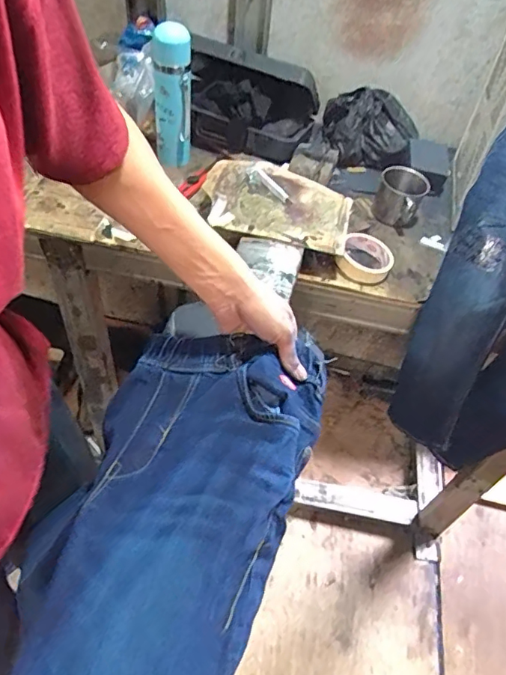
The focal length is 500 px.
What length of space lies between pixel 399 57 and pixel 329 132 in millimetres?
252

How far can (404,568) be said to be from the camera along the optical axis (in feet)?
4.467

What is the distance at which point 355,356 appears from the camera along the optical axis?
1.714 metres

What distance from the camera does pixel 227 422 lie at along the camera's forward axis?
527 millimetres

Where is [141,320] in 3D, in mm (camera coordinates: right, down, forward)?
(-376, -57, 1693)

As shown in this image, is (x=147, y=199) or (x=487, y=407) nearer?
(x=147, y=199)

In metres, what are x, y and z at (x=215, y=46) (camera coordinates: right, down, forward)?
(-0.069, -0.545, 0.942)

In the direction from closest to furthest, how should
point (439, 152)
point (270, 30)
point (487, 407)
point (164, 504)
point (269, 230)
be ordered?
1. point (164, 504)
2. point (269, 230)
3. point (487, 407)
4. point (439, 152)
5. point (270, 30)

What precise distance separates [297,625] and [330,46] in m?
1.370

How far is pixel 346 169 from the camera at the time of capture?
101.5 centimetres

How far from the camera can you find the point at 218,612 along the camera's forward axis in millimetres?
435

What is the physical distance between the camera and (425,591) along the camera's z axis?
1337 millimetres

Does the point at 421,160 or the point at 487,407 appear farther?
the point at 421,160

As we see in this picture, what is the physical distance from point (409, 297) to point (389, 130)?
415 mm

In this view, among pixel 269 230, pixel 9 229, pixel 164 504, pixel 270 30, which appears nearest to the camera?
pixel 9 229

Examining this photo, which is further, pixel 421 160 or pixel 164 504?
pixel 421 160

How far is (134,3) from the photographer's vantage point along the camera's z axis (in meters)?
1.041

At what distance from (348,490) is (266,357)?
1028 millimetres

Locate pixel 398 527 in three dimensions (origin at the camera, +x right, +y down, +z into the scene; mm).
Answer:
(408, 534, 1412)

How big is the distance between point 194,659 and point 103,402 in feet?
2.693

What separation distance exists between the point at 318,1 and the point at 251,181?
1.704 feet

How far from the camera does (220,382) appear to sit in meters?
0.556

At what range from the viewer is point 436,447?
0.969 m
